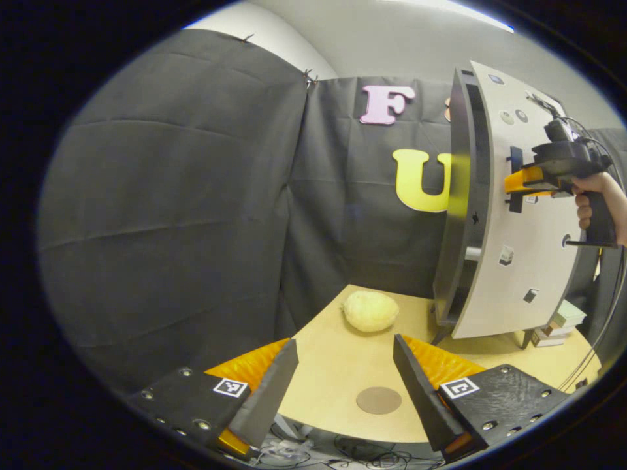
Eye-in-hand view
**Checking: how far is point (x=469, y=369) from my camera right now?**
6.4 cm

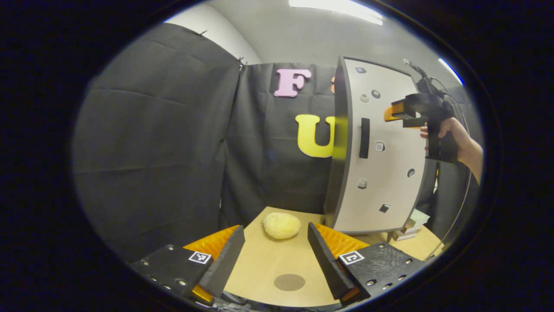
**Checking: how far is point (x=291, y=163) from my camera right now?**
96.2 cm

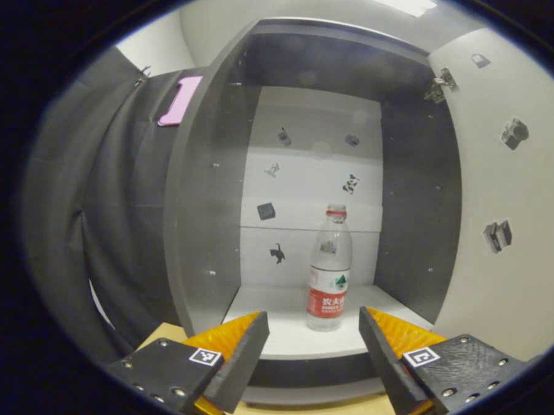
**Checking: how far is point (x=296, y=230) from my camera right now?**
43.4 cm

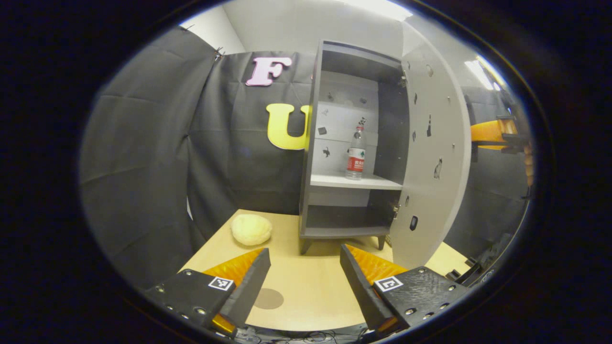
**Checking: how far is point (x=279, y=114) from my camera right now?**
72.9 cm

